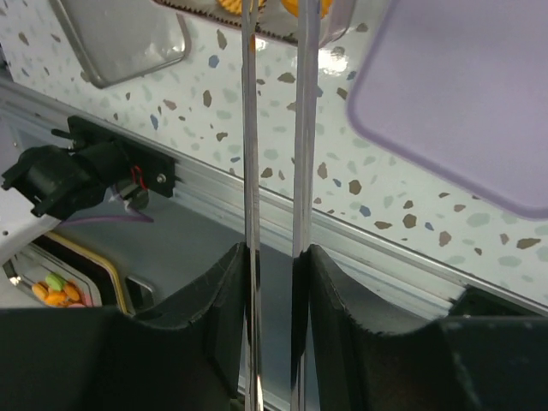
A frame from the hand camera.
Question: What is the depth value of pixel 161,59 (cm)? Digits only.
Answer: 39.8

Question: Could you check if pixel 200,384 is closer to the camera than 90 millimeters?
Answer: yes

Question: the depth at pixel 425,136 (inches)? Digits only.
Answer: 12.4

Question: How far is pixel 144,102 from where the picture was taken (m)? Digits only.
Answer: 0.447

